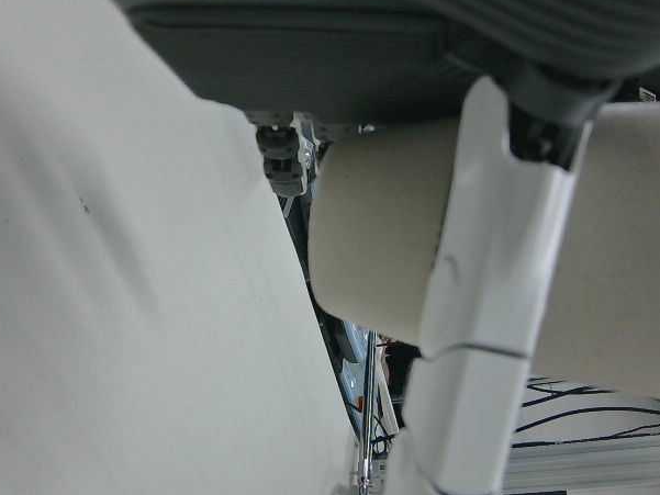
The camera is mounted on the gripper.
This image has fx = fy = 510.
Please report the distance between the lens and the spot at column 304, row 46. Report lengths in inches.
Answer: Approximately 3.1in.
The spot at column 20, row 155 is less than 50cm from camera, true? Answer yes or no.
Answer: Yes.
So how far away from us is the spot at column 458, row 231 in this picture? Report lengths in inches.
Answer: Approximately 3.2in.
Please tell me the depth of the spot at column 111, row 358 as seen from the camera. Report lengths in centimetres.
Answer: Approximately 27.9cm.
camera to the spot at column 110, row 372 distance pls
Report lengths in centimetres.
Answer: Approximately 27.6cm.
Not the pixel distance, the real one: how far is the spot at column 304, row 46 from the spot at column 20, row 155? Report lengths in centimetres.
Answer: Approximately 21.8cm.
